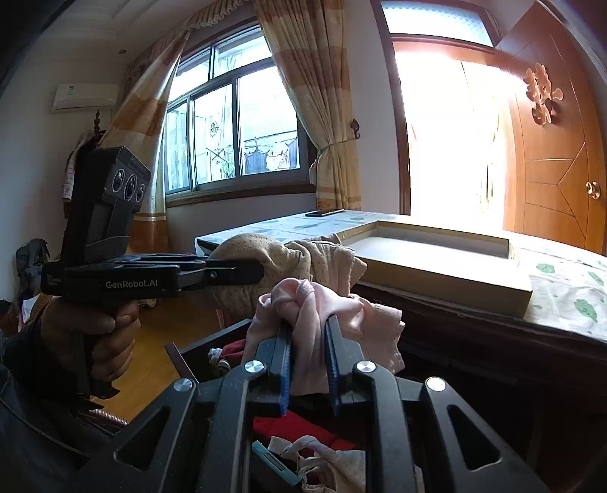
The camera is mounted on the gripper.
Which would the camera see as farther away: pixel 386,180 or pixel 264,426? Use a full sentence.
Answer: Measured from the camera, the farther of pixel 386,180 and pixel 264,426 is pixel 386,180.
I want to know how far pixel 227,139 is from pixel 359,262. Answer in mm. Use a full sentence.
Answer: The estimated distance from pixel 359,262 to pixel 227,139 is 1825 mm.
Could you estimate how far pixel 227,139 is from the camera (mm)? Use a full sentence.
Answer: The estimated depth of pixel 227,139 from the camera is 1591 mm.
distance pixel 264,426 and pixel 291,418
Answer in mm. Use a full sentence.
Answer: Taking depth into account, pixel 264,426 and pixel 291,418 are 32 mm apart.
